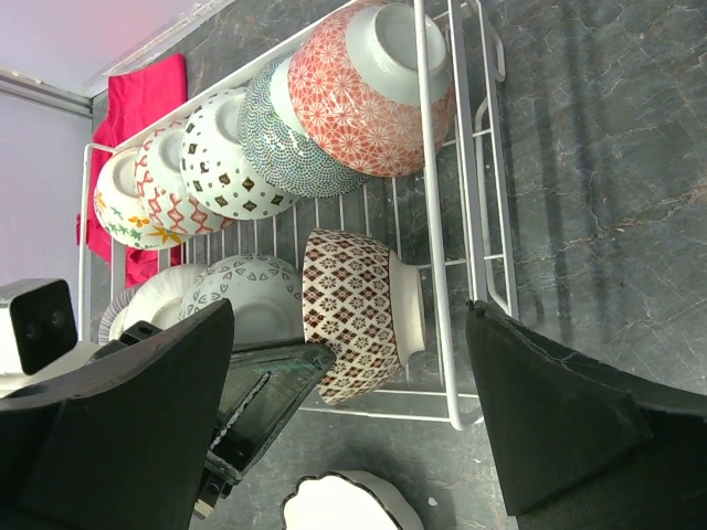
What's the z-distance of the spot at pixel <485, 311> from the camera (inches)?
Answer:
Approx. 5.2 inches.
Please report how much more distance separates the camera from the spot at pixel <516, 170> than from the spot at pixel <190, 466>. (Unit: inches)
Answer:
Approx. 8.1 inches.
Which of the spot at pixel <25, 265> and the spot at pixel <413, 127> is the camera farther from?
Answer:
The spot at pixel <25, 265>.
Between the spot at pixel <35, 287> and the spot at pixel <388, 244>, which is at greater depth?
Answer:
The spot at pixel <388, 244>.
